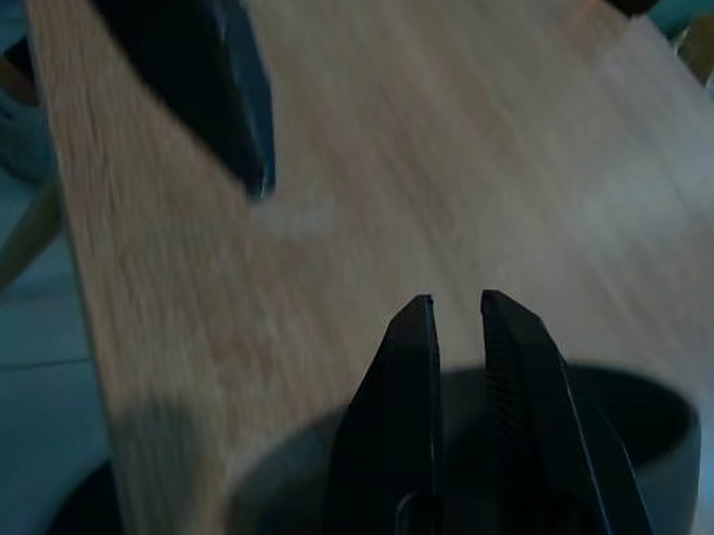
- Camera-to-surface at 218,481 range? A rough figure will do. Tell me briefly.
- Looks like 16 centimetres.
- Looking at this photo, what's the depth of the surface at 481,32? A rough figure will do. Tell me briefly.
- It's about 39 centimetres away.
- Compared to the surface at 432,306, how much farther from the lens is the surface at 483,122? A rough figure will do. Tell me briefly.
- Around 23 centimetres, I think.
- Could you estimate how far the surface at 228,205 is from the camera? A rough figure will do. Tell me briefly.
- The surface at 228,205 sits about 21 centimetres away.
- Is it the case that the surface at 485,129 lies farther from the camera than the surface at 191,307? Yes or no?
- Yes
- How far apart, point to point, are the surface at 483,122 and the surface at 218,481? A rough figure will do. Tell me briefly.
- Estimated: 25 centimetres.
- Can you estimate how far the surface at 485,129 is from the surface at 191,307? A rough figure will do. Tell me briefly.
- Just about 21 centimetres.
- Calculate the distance from the surface at 228,205 to the surface at 432,306. A rough figure will do. Tell me briefly.
- Estimated: 13 centimetres.
